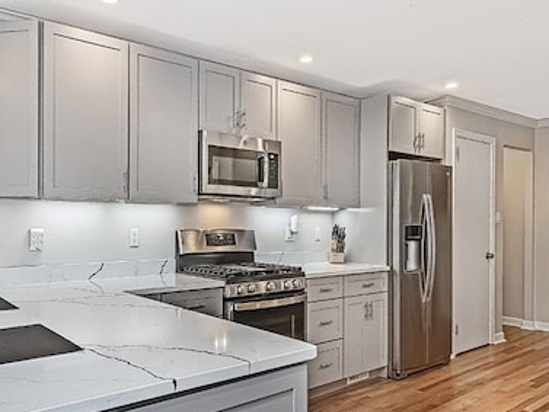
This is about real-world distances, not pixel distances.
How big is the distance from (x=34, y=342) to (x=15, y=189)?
4.63 feet

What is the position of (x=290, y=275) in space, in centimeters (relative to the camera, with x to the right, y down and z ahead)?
(10, 48, 361)

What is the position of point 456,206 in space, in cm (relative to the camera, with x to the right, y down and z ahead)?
(168, 1, 519)

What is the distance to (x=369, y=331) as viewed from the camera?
424 centimetres

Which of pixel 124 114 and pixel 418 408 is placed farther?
pixel 418 408

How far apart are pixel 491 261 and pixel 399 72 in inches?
96.8

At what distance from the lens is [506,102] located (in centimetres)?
538

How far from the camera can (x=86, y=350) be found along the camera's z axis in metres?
1.42

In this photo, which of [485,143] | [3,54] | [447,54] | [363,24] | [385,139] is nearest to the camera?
[3,54]

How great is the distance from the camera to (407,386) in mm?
4141

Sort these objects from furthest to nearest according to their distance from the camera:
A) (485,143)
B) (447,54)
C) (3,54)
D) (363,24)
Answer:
1. (485,143)
2. (447,54)
3. (363,24)
4. (3,54)

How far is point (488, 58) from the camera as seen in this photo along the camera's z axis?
3.94 meters

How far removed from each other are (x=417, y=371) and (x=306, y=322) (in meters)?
1.33

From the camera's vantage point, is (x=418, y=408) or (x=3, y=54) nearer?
(x=3, y=54)

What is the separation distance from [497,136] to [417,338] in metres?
2.52

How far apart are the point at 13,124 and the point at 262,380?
2.08m

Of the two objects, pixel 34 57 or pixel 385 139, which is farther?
pixel 385 139

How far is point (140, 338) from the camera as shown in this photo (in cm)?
158

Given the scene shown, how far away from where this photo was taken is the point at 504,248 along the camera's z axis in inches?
261

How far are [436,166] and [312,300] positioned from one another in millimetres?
1749

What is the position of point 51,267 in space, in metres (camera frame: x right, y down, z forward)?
(-1.35, 0.37, 3.01)

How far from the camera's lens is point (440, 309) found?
4713 millimetres

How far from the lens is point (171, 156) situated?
332 centimetres
